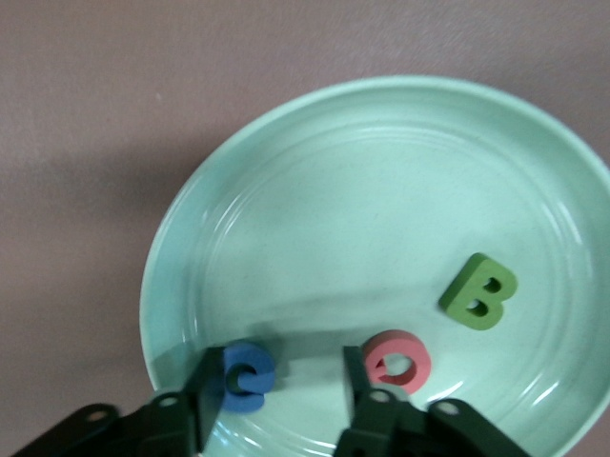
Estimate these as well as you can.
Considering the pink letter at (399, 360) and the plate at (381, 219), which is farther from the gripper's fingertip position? plate
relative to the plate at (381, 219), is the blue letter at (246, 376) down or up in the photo down
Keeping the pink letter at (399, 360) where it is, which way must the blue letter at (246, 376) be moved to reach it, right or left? right
